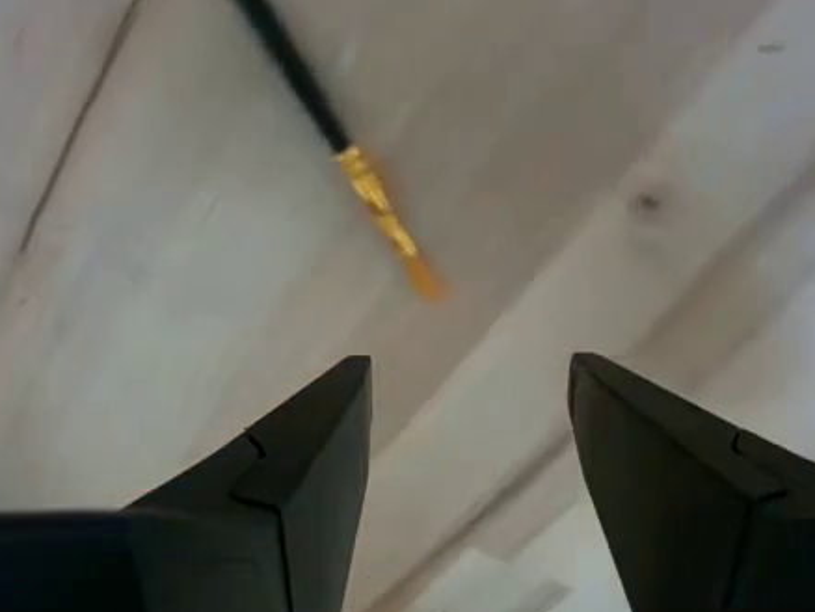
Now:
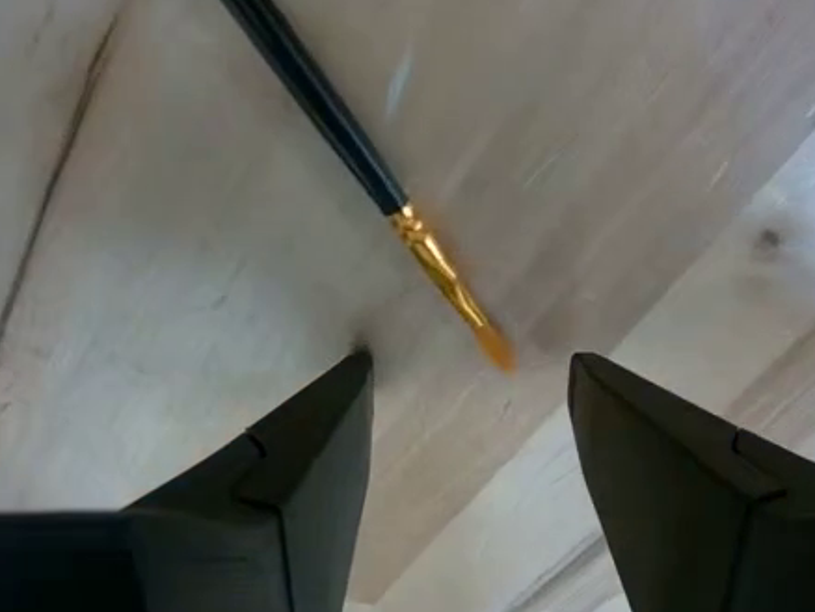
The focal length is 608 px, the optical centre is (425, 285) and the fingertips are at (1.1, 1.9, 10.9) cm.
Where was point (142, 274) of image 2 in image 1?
[149, 192]
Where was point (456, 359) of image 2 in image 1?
[393, 284]
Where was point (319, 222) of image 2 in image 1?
[285, 156]
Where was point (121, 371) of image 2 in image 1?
[123, 273]
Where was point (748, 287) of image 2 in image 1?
[633, 246]
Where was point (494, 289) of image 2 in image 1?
[422, 224]
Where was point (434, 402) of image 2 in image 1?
[374, 322]
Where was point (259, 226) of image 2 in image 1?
[241, 156]
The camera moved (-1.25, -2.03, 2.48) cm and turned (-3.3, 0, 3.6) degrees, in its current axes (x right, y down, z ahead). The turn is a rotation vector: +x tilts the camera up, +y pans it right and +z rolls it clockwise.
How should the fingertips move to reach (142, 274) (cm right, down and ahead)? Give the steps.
In image 1: (149, 192)
Lens distortion: small
With the camera's turn undone = (149, 192) rotated by (3.3, 0, -3.6) degrees = (140, 174)
Shift in y = 174 - 274 = -100 px
Pixels from centre = 174 - 285 = -111 px
Depth = (focal length * move down - pixels from centre * move ahead) / shift = (608 * (-2.03) - (-111) * 2.48) / (-100) = (-1234.24 - (-275.28)) / (-100) = -958.96 / (-100) = 9.6 cm
Right of the camera = (x - centre x) * depth / focal length = (142 - 425) * 9.6 / 608 = -4.5 cm
Down from the camera = (y - centre y) * depth / focal length = (274 - 285) * 9.6 / 608 = -0.2 cm
Offset = (right, down, depth) - fingertips = (-4.5, -0.2, 9.6) - (1.1, 1.9, 10.9) = (-5.6, -2.1, -1.3) cm
If I closed now, would that point be between the fingertips? no
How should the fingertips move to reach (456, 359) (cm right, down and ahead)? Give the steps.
In image 1: (393, 284)
Lens distortion: small
With the camera's turn undone = (393, 284) rotated by (3.3, 0, -3.6) degrees = (392, 251)
Shift in y = 251 - 359 = -108 px
Pixels from centre = 251 - 285 = -34 px
Depth = (focal length * move down - pixels from centre * move ahead) / shift = (608 * (-2.03) - (-34) * 2.48) / (-108) = (-1234.24 - (-84.32)) / (-108) = -1149.92 / (-108) = 10.6 cm
Right of the camera = (x - centre x) * depth / focal length = (456 - 425) * 10.6 / 608 = 0.5 cm
Down from the camera = (y - centre y) * depth / focal length = (359 - 285) * 10.6 / 608 = 1.3 cm
Offset = (right, down, depth) - fingertips = (0.5, 1.3, 10.6) - (1.1, 1.9, 10.9) = (-0.6, -0.6, -0.3) cm
If I closed now, would that point be between the fingertips? yes
